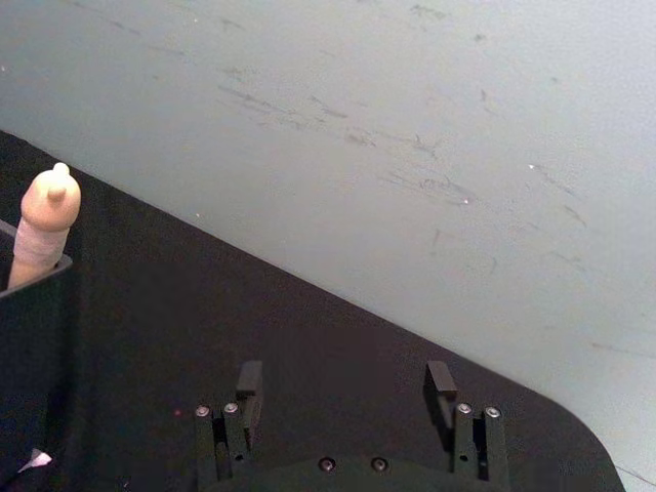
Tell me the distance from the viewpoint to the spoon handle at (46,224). 13.9 cm.
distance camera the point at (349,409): 31.9 cm.
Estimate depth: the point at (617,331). 38.7 cm.
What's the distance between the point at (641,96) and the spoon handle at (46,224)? 40.1 cm.
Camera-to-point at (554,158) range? 34.6 cm.
